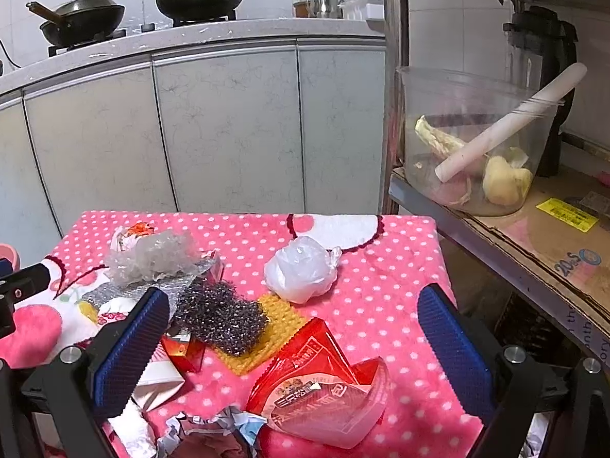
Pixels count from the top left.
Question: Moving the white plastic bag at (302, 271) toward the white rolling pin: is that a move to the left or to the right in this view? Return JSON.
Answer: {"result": "right"}

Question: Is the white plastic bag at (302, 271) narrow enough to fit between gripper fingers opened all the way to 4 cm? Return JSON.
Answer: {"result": false}

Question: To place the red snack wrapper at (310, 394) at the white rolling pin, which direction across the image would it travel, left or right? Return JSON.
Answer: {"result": "right"}

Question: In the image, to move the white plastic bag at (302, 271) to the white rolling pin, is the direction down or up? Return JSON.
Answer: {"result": "up"}

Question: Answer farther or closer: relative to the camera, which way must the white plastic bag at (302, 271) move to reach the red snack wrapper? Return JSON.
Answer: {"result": "closer"}

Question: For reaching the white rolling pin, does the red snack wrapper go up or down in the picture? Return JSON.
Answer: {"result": "up"}

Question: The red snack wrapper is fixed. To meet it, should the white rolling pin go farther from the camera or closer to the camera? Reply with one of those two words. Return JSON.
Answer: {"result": "closer"}

